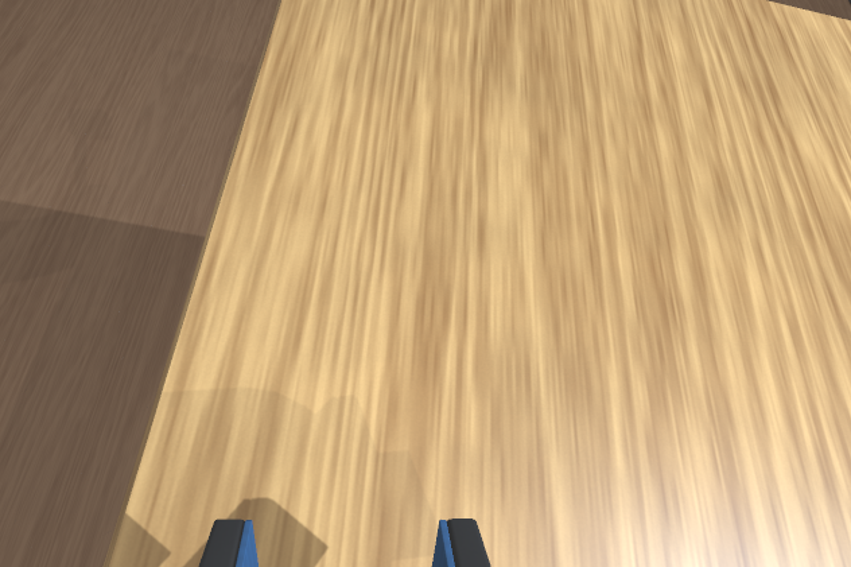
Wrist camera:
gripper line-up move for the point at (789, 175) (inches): 8.3 to the right, 1.4 up
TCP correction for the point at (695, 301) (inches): 5.4 to the right, 0.1 up
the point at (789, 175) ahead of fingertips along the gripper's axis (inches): 6.6
